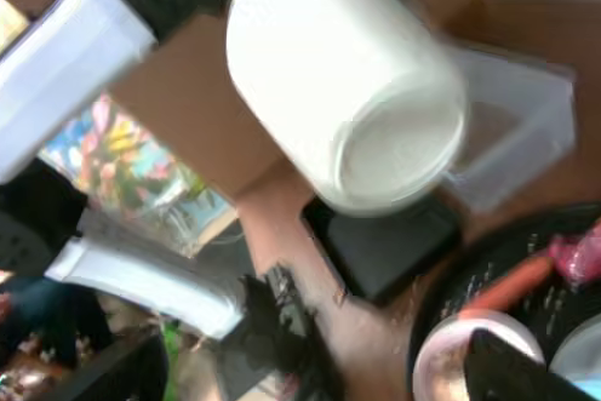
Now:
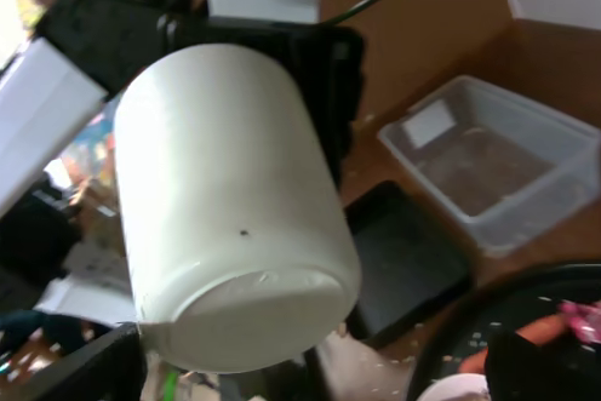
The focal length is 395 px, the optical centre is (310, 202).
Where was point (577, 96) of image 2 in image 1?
[546, 56]
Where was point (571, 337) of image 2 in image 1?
[556, 275]
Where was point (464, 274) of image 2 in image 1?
[452, 230]
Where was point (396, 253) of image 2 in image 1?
[386, 221]
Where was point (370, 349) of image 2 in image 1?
[368, 313]
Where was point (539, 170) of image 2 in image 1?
[513, 124]
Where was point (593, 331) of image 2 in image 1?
[576, 266]
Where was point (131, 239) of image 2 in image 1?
moved
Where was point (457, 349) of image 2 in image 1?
[452, 301]
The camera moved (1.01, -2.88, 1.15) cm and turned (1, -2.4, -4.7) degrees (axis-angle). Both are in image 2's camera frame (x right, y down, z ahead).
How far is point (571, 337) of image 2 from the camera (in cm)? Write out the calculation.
Match in image 1: (556, 275)
Lens distortion: small
Corrected for the turn = (556, 275) rotated by (-1, 2.4, 4.7) degrees = (573, 306)
Parallax in y = 306 - 337 = -31 px
Pixels from centre = 306 - 202 = 104 px
Depth = (focal length · move down - pixels from centre · move ahead) / parallax = (395 · (-2.88) - 104 · 1.15) / (-31) = (-1137.6 - 119.6) / (-31) = -1257.2 / (-31) = 40.6 cm
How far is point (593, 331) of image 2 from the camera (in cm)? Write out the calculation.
Match in image 1: (576, 266)
Lens distortion: small
Corrected for the turn = (576, 266) rotated by (-1, 2.4, 4.7) degrees = (595, 298)
Parallax in y = 298 - 331 = -33 px
Pixels from centre = 298 - 202 = 96 px
Depth = (focal length · move down - pixels from centre · move ahead) / parallax = (395 · (-2.88) - 96 · 1.15) / (-33) = (-1137.6 - 110.4) / (-33) = -1248 / (-33) = 37.8 cm
